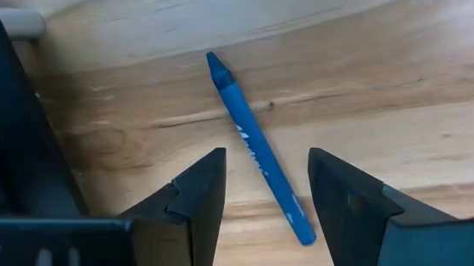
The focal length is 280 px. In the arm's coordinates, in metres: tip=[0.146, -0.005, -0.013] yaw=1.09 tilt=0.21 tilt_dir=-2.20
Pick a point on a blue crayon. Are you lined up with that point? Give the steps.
Blue crayon: at (258, 145)
Going straight down, the gripper lands at: (273, 159)
Gap right in the picture ≈ -0.006 m
Gap up in the picture ≈ 0.006 m
Picture right, in the arm's axes = (cos(yaw), sin(yaw)) = (cos(1.09), sin(1.09)) = (0.462, 0.887)
Picture up, in the arm's axes = (-sin(yaw), cos(yaw)) = (-0.887, 0.462)
Move = gap right × picture right + gap up × picture up = -0.006 × (0.462, 0.887) + 0.006 × (-0.887, 0.462) = (-0.008, -0.003) m
New position = tip + move = (0.146, -0.005) + (-0.008, -0.003) = (0.138, -0.008) m
Length of the move = √((-0.008)² + (-0.003)²) = 0.009 m
Lined up (within 0.02 m)? 0.009 < 0.02, so yes
